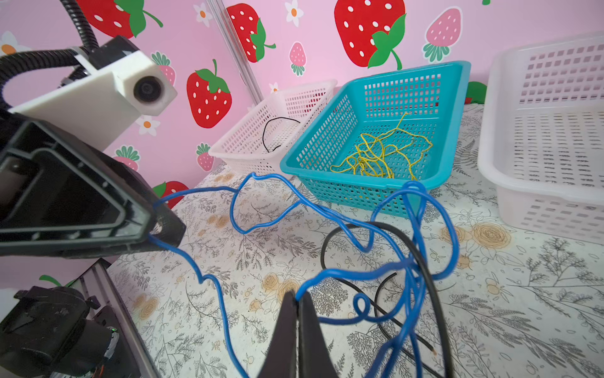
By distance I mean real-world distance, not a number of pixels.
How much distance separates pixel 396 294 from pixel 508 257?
139 mm

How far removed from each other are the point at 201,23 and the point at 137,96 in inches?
28.74

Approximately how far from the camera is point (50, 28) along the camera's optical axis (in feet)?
1.531

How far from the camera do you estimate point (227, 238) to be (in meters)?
0.460

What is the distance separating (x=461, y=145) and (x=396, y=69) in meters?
0.272

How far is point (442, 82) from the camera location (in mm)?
448

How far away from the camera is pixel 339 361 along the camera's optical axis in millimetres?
244

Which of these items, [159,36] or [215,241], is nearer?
[215,241]

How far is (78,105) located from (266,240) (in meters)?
0.331

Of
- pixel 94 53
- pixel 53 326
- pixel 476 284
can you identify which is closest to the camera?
pixel 94 53

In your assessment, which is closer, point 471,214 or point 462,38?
point 471,214

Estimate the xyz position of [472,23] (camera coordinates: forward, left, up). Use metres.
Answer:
(0.431, -0.357, 0.306)

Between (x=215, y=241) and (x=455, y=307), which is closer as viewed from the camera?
(x=455, y=307)

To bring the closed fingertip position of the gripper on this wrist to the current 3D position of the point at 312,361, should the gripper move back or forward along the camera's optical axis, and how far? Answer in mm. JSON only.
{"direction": "back", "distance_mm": 35}

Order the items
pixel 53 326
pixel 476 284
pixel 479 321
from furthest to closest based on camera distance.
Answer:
1. pixel 53 326
2. pixel 476 284
3. pixel 479 321

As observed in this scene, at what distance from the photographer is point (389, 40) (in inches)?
20.84

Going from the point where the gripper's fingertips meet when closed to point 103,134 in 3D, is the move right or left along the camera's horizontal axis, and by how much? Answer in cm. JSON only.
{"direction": "left", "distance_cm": 13.6}

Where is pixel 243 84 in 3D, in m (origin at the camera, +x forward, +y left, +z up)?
(0.857, 0.223, 0.373)

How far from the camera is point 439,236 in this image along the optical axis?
303mm

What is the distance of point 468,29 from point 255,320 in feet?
2.150

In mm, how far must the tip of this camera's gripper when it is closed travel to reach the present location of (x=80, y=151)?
135

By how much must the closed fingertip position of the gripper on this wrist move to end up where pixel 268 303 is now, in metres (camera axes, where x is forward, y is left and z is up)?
(0.230, 0.045, -0.122)

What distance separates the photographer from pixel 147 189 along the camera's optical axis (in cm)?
14.9

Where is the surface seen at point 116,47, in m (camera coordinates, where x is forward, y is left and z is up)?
(0.147, 0.127, 0.089)

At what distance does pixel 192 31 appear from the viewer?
686 mm

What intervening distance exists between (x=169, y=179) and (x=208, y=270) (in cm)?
40.9

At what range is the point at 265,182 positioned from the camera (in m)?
0.560
